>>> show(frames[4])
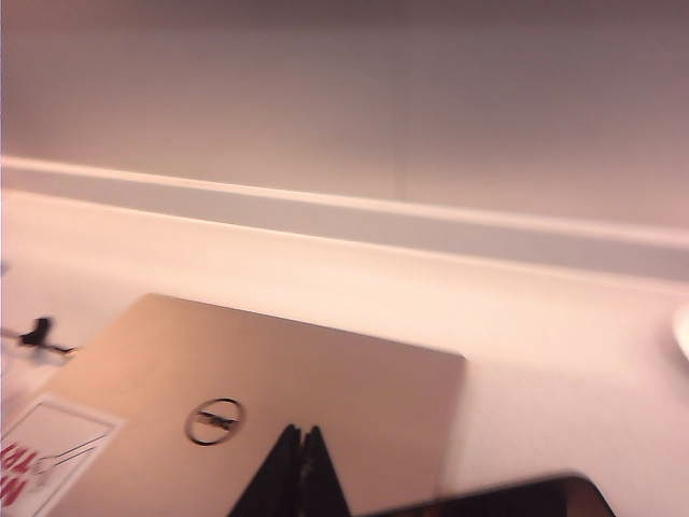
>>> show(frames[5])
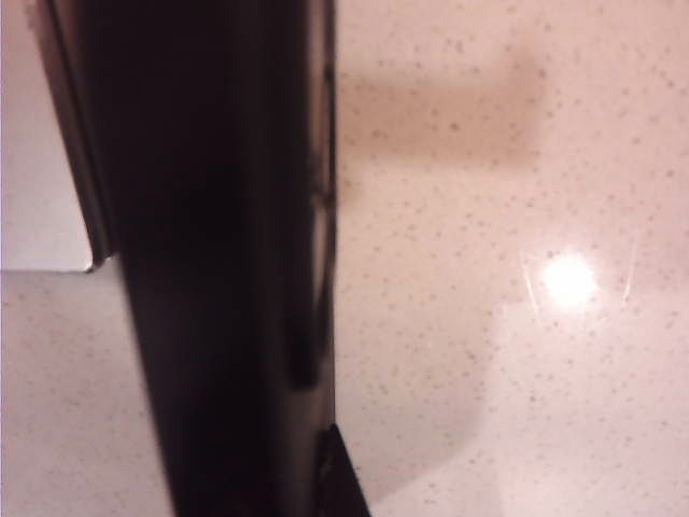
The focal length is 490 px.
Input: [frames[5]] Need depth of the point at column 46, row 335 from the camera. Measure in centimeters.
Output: 13.5 cm
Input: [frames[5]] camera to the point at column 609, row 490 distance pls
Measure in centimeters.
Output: 14.6 cm
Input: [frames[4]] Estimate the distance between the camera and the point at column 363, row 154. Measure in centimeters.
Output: 52.2 cm
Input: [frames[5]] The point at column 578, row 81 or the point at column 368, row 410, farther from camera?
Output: The point at column 368, row 410
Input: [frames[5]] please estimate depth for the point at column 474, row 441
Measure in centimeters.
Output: 14.1 cm
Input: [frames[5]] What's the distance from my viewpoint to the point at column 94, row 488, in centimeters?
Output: 16.0 cm
